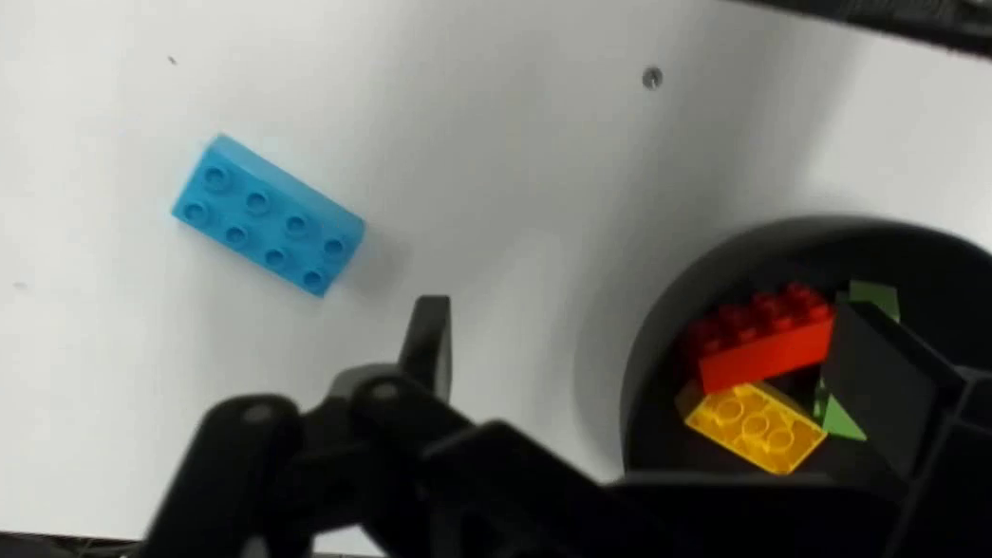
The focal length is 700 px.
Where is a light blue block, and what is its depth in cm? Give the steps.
Pixel: (270, 218)
Endpoints: (192, 171), (347, 264)
Apparent size = √((347 − 192)² + (264 − 171)²) = 181 px
Physical size ≈ 6.7 cm
Distance from the camera = focal length × physical size ÷ apparent size = 700 × 6.7 ÷ 181 = 25.9 cm
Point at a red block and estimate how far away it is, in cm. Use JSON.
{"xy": [763, 353], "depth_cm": 29.2}
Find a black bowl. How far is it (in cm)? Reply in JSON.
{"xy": [692, 278], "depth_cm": 29.9}
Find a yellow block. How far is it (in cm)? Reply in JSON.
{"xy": [758, 429], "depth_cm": 31.8}
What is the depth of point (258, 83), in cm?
26.8
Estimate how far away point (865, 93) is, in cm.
29.2
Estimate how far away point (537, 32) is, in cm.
27.0
